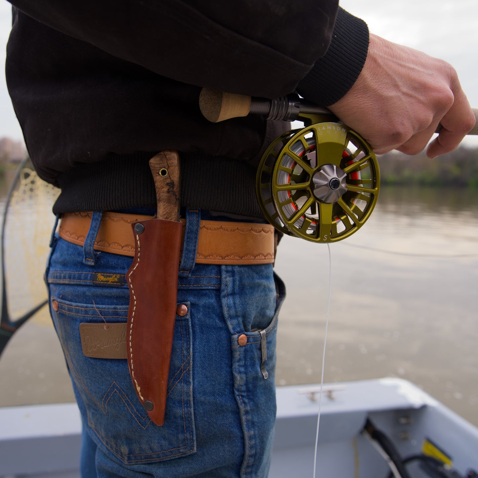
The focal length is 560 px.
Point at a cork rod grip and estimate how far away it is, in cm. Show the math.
Location: (223, 105)
Edge pixels: (199, 103), (250, 107)
Size in pixels = sqrt((250 - 199)^2 + (107 - 103)^2) = 51 px
Real size: about 4.1 cm
Distance = focal length * real size / size in pixels = 560 * 4.1 / 51 = 45.0 cm
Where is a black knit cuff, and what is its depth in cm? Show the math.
Location: (338, 62)
Edge pixels: (316, 103), (360, 19)
Size in pixels = sqrt((360 - 316)^2 + (103 - 19)^2) = 95 px
Real size: about 8.1 cm
Distance = focal length * real size / size in pixels = 560 * 8.1 / 95 = 47.7 cm
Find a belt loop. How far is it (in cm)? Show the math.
Location: (190, 241)
Edge pixels: (185, 277), (194, 209)
Size in pixels = sqrt((194 - 185)^2 + (277 - 209)^2) = 69 px
Real size: about 5.9 cm
Distance = focal length * real size / size in pixels = 560 * 5.9 / 69 = 47.9 cm
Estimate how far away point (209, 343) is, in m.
0.479
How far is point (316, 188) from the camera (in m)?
0.510
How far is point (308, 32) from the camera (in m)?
0.423
